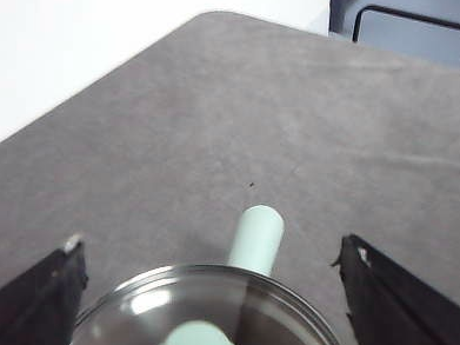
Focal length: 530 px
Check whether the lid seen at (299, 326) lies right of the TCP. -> Yes.
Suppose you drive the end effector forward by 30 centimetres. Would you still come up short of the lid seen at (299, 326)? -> No.
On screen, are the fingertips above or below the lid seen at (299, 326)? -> Above.
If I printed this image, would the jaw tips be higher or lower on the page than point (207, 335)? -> Higher.
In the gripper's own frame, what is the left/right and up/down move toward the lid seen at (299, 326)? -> Right: 4.4 centimetres / down: 12.4 centimetres.
